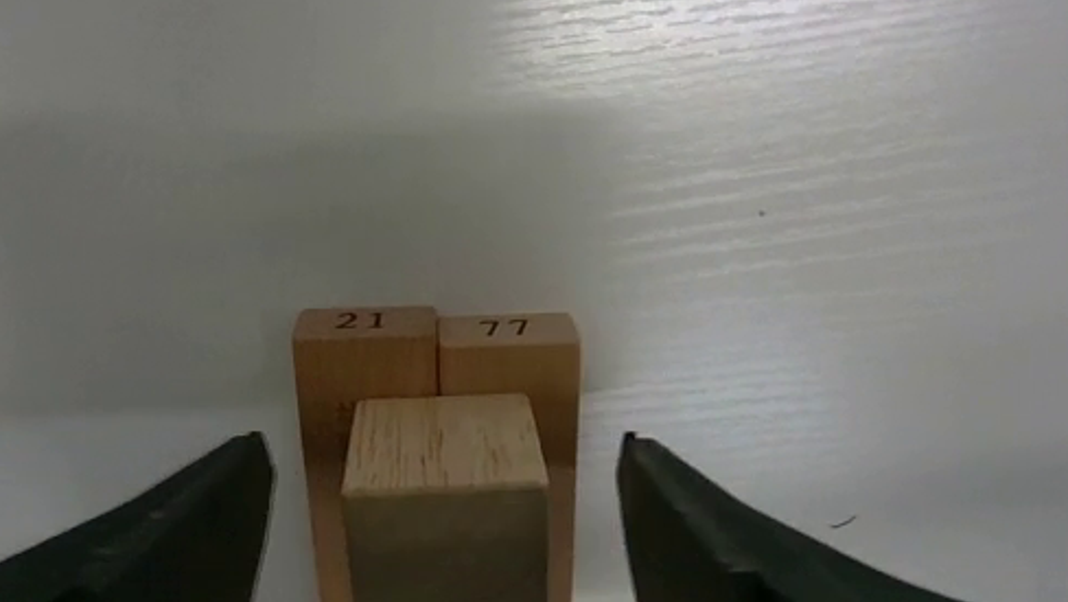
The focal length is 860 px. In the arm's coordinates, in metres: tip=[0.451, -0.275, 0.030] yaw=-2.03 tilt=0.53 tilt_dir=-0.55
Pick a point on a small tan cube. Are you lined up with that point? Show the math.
Small tan cube: pixel (443, 473)
Going straight down, the gripper lands at: (440, 451)
Gap right in the image: about 0.000 m
Gap up in the image: about 0.008 m (measured in the arm's xy plane; from this camera angle, the point appears below the landing spot)
Image right, in the arm's axes = (cos(yaw), sin(yaw)) = (cos(-2.03), sin(-2.03)) = (-0.443, -0.896)
Image up, in the arm's axes = (-sin(yaw), cos(yaw)) = (0.896, -0.443)
Move = gap right * image right + gap up * image up = 0.000 * (-0.443, -0.896) + 0.008 * (0.896, -0.443) = (0.007, -0.004) m
Goal = tip + move = (0.451, -0.275) + (0.007, -0.004) = (0.458, -0.279) m
Length of the move = sqrt(0.007^2 + (-0.004)^2) = 0.008 m
Lined up (within 0.02 m)? 0.008 < 0.02, so yes
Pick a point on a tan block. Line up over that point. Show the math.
Tan block: pixel (351, 353)
Going straight down, the gripper lands at: (440, 451)
Gap right in the image: about -0.015 m
Gap up in the image: about 0.017 m
Image right, in the arm's axes = (cos(yaw), sin(yaw)) = (cos(-2.03), sin(-2.03)) = (-0.443, -0.896)
Image up, in the arm's axes = (-sin(yaw), cos(yaw)) = (0.896, -0.443)
Move = gap right * image right + gap up * image up = -0.015 * (-0.443, -0.896) + 0.017 * (0.896, -0.443) = (0.022, 0.006) m
Goal = tip + move = (0.451, -0.275) + (0.022, 0.006) = (0.473, -0.269) m
Length of the move = sqrt(0.022^2 + 0.006^2) = 0.023 m
Lined up before moving (within 0.02 m)? 0.023 >= 0.02, so no
